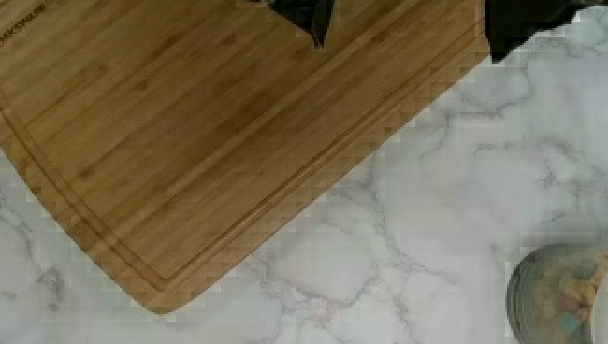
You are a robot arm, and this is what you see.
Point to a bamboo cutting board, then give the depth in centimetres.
(210, 109), 45 centimeters
